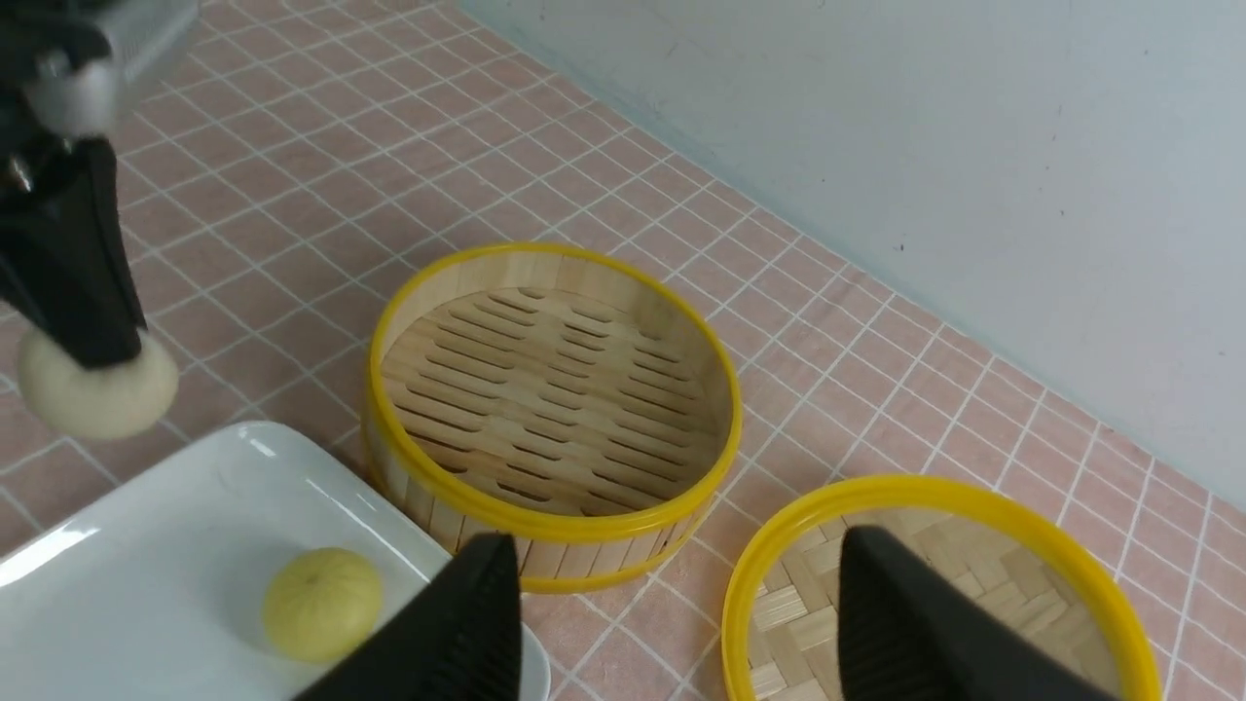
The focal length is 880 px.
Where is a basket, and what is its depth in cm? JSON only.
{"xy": [544, 525], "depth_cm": 45.0}
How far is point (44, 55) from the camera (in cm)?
26.9
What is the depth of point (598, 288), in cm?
61.0
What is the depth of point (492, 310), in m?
0.593
